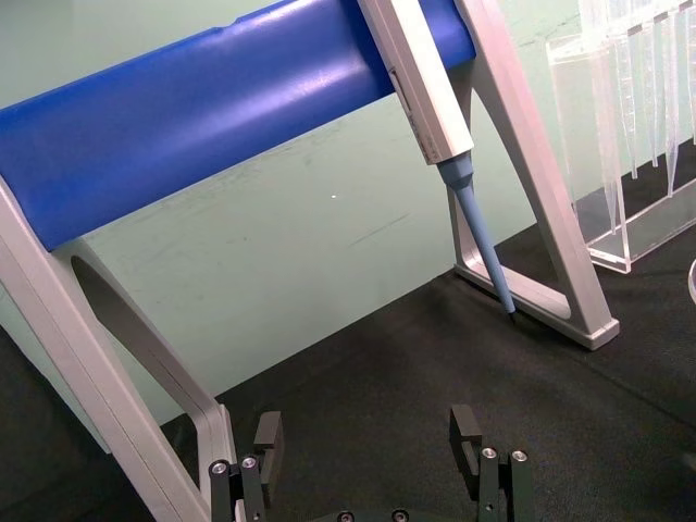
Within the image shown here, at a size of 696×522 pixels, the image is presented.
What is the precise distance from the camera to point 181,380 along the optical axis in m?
0.335

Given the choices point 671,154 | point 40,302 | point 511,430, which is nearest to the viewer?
point 40,302

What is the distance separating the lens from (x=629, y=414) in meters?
0.241

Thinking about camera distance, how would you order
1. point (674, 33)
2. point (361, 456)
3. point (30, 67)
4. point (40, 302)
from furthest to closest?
point (30, 67)
point (674, 33)
point (361, 456)
point (40, 302)

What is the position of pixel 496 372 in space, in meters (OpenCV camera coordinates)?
(0.105, 0.084, 0.304)

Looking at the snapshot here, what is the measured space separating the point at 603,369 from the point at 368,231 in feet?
1.609

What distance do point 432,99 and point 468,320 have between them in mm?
208

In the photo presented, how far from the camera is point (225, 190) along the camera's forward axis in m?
0.637

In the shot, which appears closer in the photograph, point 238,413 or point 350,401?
point 350,401

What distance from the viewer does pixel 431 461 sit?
263mm

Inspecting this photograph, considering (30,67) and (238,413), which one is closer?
(238,413)

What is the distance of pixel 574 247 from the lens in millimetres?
279

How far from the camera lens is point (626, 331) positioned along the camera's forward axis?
0.952 ft

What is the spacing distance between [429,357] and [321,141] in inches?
16.47

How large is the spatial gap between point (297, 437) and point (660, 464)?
228mm

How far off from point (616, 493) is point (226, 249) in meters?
0.570

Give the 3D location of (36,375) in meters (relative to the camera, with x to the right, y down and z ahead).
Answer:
(-0.455, 0.176, 0.616)

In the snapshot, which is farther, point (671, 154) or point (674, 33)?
point (671, 154)

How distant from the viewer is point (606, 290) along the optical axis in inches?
13.01

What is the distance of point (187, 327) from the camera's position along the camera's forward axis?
26.77 inches

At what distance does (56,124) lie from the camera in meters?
0.210

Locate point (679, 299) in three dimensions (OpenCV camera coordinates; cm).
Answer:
(22.8, 3.1, 29.3)

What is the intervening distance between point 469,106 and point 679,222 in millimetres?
209
